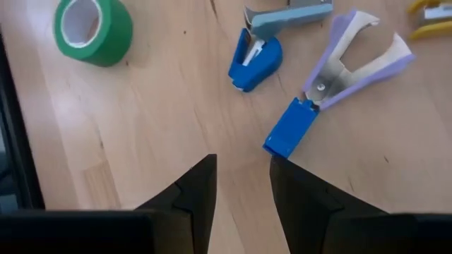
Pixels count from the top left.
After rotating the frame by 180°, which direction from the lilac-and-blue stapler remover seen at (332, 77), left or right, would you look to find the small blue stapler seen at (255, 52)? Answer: right
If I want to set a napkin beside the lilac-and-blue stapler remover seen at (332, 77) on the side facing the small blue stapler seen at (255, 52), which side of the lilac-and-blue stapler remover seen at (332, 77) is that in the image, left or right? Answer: left
